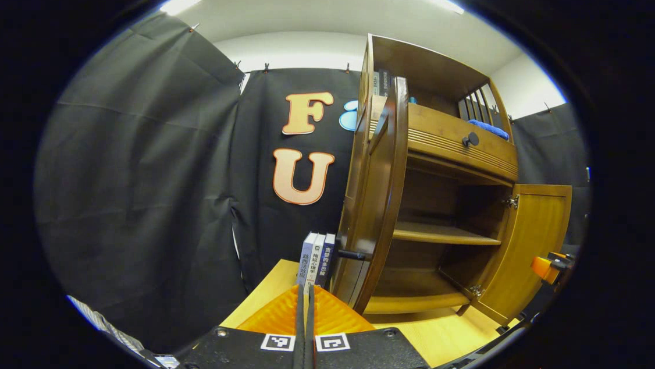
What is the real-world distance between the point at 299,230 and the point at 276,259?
0.916 ft

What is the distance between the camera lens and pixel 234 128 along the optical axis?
952mm

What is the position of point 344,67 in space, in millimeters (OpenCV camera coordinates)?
(139, -899, 1035)

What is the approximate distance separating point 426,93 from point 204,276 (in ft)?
5.23

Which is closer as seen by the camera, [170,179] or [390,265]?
[170,179]

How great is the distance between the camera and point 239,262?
0.95 m

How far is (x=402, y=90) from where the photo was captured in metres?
0.15

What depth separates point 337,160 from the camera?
0.99 meters

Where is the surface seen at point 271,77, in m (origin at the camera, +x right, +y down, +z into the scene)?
(-0.354, -0.834, 1.029)

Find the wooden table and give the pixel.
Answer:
(450,337)

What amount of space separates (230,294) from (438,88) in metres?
1.76

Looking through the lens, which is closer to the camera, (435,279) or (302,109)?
(435,279)

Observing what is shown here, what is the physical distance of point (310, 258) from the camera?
0.62 metres

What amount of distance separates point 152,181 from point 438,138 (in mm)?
939

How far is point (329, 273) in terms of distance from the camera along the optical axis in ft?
2.04

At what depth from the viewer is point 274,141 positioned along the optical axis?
1.01 meters

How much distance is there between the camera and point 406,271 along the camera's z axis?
2.497ft

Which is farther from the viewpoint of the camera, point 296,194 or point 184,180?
point 296,194
